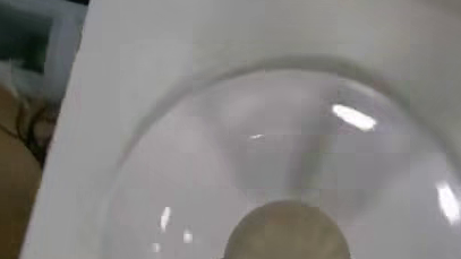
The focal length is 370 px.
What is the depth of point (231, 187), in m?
0.322
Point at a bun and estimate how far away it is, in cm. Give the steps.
Position in the image: (287, 253)
Endpoints: (224, 252), (349, 252)
Size in pixels = 349 − 224 = 125 px
Physical size ≈ 7.6 cm
Depth = focal length × physical size / size in pixels = 370 × 7.6 / 125 = 22.5 cm
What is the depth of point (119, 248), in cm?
30.7
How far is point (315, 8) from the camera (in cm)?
32.0
